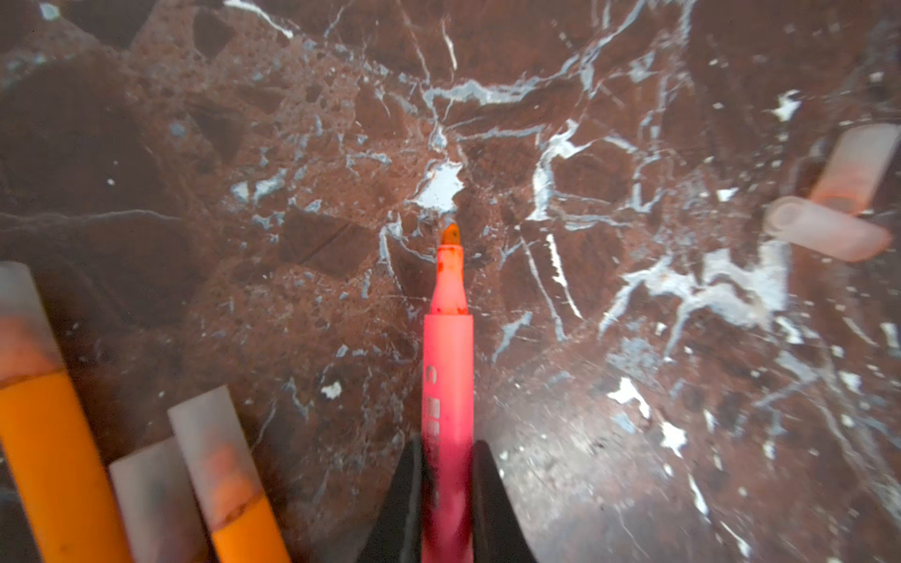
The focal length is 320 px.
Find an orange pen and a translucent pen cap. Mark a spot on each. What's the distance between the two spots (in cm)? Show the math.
Orange pen: at (448, 321), depth ≈ 8.9 cm
Translucent pen cap: at (208, 430), depth ≈ 9.5 cm
Difference in the image plane ≈ 7.9 cm
Depth difference = 9.5 − 8.9 = 0.6 cm
Distance = √(difference in the image plane² + depth difference²) = √(7.9² + 0.6²) = 7.9 cm
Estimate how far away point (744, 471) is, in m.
0.122
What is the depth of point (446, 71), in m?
0.124
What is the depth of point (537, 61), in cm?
12.8
